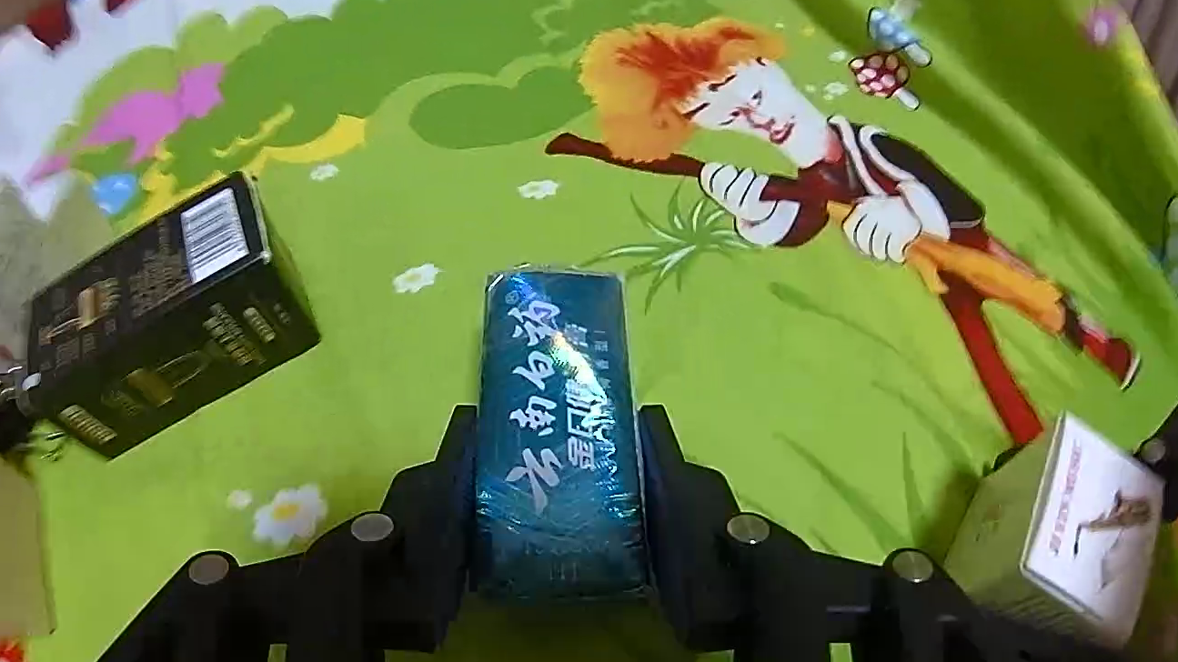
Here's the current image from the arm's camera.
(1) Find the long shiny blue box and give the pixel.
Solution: [555, 427]
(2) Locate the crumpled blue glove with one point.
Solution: crumpled blue glove not visible
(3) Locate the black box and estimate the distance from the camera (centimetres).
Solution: [173, 309], 10.8 cm
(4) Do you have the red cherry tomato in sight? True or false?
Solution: false
